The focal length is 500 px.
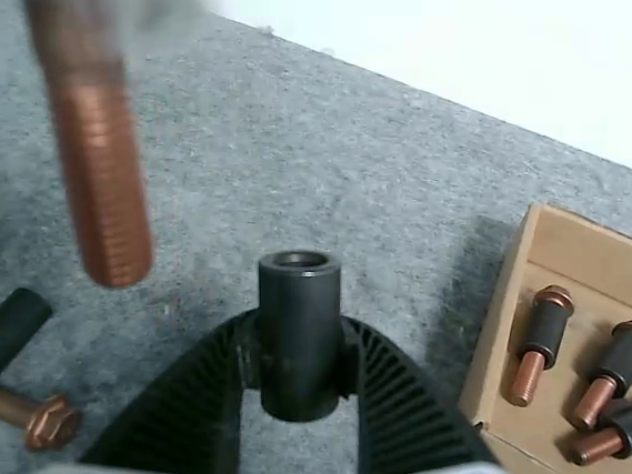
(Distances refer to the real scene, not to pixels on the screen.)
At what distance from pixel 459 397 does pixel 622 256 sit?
5.05 inches

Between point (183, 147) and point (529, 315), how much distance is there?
0.228 m

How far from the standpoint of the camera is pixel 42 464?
0.178 m

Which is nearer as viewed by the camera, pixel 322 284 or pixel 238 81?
pixel 322 284

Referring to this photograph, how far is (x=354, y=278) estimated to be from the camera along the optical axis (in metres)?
0.265

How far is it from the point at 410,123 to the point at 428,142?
2.7 centimetres

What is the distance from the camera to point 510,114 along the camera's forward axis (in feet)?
1.387

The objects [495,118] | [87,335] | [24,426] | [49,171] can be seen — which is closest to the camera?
[24,426]

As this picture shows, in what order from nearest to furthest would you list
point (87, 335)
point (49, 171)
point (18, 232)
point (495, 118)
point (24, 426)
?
point (24, 426)
point (87, 335)
point (18, 232)
point (49, 171)
point (495, 118)

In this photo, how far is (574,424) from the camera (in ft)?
0.731

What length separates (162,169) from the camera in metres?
0.301

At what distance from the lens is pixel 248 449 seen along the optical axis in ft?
0.636

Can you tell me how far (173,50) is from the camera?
0.406 m

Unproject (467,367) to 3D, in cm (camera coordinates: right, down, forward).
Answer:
(7.2, 6.2, 23.7)

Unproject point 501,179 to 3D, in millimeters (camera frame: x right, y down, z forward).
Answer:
(134, -42, 360)

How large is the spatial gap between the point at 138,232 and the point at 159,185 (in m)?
0.237

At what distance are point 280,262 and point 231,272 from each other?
138 millimetres

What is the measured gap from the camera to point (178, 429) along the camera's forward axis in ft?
0.280

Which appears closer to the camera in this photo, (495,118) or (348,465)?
(348,465)

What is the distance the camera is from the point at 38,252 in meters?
0.242

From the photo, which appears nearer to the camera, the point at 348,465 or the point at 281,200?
the point at 348,465

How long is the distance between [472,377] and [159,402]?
0.162 m

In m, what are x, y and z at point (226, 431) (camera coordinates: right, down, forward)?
(-0.016, 0.034, 0.089)
